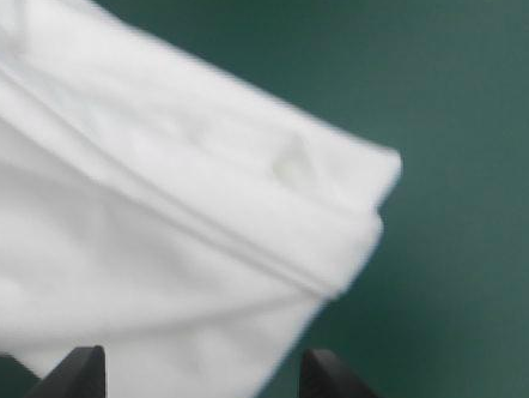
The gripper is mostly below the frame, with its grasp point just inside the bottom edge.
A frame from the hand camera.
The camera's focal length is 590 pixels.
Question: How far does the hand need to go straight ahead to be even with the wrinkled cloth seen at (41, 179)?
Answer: 13 centimeters.

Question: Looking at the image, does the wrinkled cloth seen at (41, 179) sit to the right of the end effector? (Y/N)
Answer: N.

